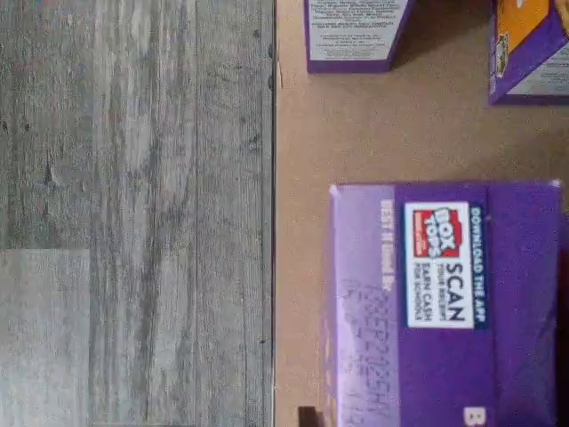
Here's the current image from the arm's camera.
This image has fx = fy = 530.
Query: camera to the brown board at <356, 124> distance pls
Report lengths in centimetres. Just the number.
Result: 31.3
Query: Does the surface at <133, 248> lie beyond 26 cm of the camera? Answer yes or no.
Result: Yes
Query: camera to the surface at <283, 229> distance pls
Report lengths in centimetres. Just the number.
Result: 31.2
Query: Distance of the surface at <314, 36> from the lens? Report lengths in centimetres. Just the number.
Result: 26.0
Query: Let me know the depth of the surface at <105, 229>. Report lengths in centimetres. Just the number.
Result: 38.6
